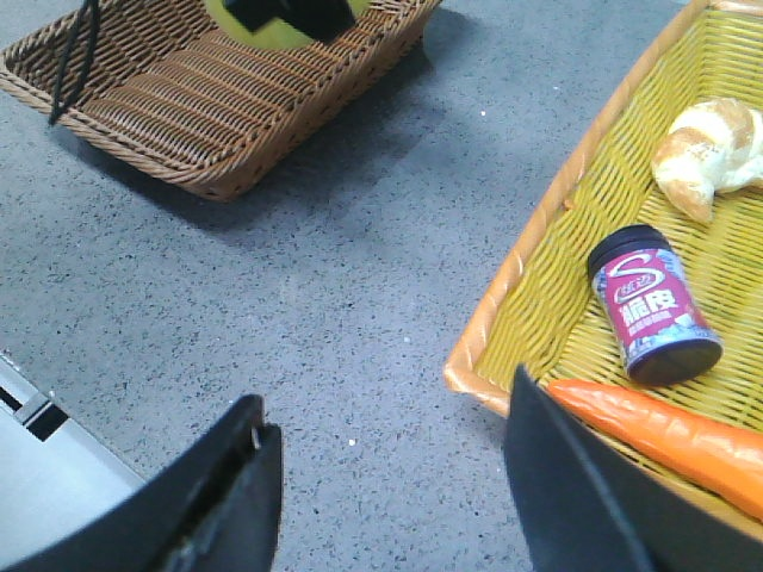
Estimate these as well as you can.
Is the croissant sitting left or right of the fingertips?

Right.

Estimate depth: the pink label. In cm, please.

31.3cm.

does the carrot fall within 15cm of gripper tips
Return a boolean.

False

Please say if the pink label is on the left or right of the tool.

Right.

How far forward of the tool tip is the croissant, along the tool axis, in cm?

28.3cm.

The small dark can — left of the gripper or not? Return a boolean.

False

